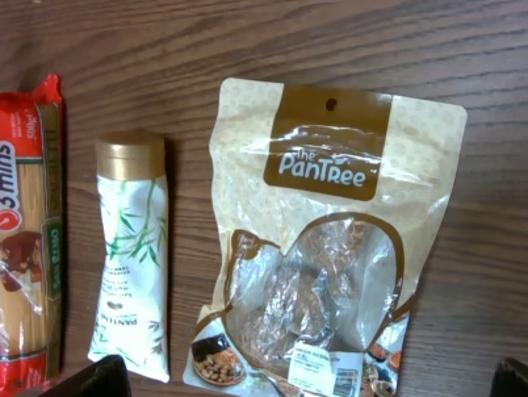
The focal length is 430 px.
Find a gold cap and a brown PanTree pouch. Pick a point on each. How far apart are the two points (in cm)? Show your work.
Gold cap: pixel (129, 149), depth ≈ 29.1 cm
Brown PanTree pouch: pixel (335, 158), depth ≈ 26.0 cm
Difference in the image plane ≈ 14.0 cm
Depth difference = 29.1 - 26.0 = 3.1 cm
Distance = √(difference in the image plane² + depth difference²) = √(14.0² + 3.1²) = 14.3 cm
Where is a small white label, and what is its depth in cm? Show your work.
Pixel: (325, 372)
Edges: (291, 365), (360, 378)
Size in the image = √((360 - 291)² + (378 - 365)²) = 70 px
Actual size ≈ 4.8 cm
Depth = focal length × actual size / size in the image = 430 × 4.8 / 70 = 29.5 cm
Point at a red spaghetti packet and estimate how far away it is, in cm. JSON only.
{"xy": [9, 122], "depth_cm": 32.7}
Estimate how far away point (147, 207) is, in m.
0.308
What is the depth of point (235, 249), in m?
0.304
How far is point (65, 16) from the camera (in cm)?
34.4
